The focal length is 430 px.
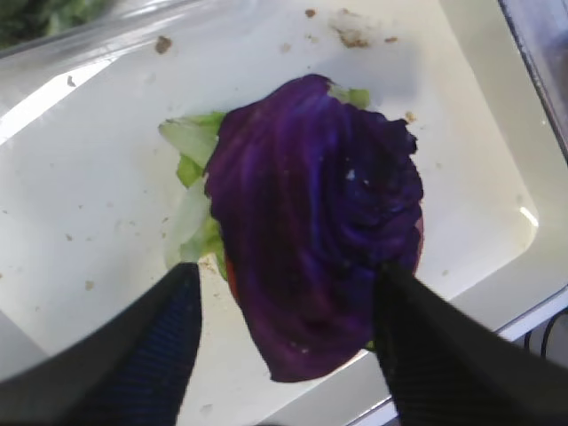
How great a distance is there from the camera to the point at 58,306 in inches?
7.84

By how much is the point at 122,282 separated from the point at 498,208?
0.596ft

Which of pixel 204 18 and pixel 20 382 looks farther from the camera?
pixel 204 18

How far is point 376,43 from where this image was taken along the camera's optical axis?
18.2 centimetres

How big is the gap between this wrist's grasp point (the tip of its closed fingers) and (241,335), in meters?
0.11

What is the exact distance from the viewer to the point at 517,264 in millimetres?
221

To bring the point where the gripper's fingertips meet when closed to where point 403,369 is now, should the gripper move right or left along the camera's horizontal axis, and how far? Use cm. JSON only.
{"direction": "right", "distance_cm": 2.5}

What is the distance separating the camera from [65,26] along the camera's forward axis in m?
0.15

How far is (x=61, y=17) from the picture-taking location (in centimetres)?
14.9

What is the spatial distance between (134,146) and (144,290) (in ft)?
0.22

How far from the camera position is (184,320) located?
0.10m

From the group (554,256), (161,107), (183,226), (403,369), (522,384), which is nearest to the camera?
(522,384)

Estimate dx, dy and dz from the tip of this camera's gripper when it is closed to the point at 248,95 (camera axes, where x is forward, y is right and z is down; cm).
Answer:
(6.0, -1.6, -6.9)

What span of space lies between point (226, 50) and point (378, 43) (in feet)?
0.21

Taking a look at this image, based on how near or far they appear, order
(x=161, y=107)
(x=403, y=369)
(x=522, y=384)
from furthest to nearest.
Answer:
(x=161, y=107) > (x=403, y=369) > (x=522, y=384)

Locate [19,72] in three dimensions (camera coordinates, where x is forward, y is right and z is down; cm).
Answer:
(16.8, -10.2, -4.6)

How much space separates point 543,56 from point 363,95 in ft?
0.26

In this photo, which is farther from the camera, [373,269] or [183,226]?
[183,226]

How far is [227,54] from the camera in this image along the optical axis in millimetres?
176

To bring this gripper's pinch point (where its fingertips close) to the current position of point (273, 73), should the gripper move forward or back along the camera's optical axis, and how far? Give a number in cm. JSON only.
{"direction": "forward", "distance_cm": 5.9}

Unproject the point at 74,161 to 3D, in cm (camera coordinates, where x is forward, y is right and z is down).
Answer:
(18.1, -8.7, -1.3)

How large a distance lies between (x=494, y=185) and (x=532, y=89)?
51 mm

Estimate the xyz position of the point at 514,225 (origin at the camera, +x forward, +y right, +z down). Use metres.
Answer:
(0.218, 0.114, 0.016)

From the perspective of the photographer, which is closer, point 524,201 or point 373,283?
point 373,283

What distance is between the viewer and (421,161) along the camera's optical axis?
0.658 ft

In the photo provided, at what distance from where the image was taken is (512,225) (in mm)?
218

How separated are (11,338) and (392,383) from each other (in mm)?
181
